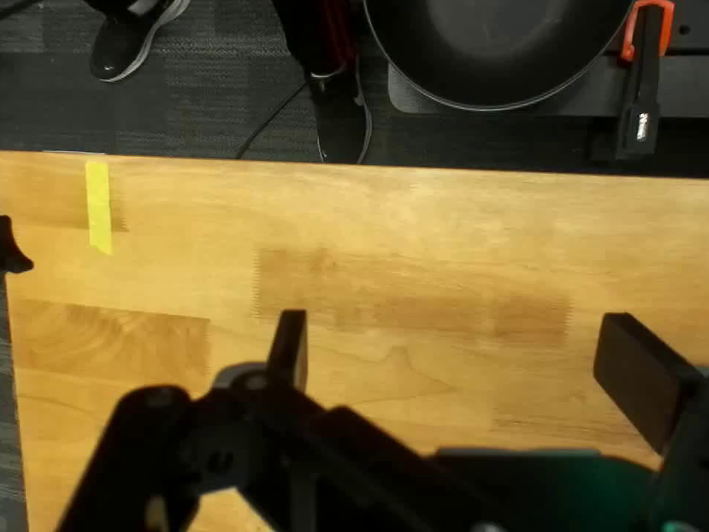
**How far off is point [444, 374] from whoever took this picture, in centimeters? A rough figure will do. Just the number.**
48

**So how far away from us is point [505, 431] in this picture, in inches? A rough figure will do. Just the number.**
19

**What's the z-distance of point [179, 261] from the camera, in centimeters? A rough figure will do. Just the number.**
51

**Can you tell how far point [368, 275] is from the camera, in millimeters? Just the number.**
476

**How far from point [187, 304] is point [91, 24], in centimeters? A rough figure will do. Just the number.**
113

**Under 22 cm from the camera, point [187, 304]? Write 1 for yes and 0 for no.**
0

